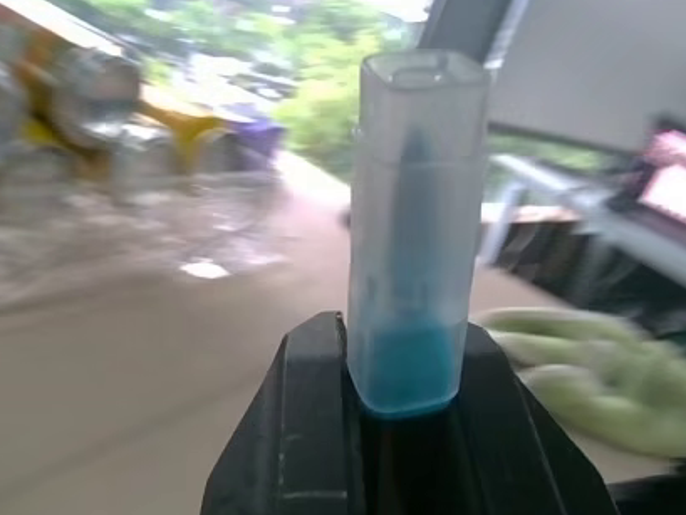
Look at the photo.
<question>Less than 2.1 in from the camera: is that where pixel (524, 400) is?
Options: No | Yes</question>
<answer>No</answer>
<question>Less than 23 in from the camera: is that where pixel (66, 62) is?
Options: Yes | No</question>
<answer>Yes</answer>
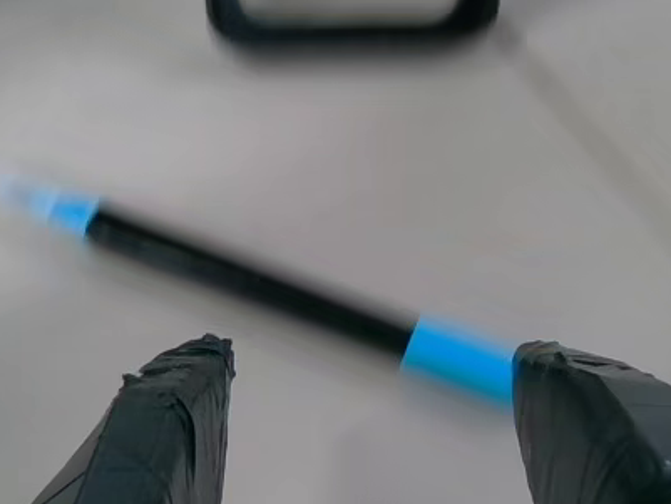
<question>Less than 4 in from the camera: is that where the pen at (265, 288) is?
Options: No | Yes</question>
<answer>No</answer>
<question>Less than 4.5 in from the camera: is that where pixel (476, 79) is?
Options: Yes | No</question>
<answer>No</answer>
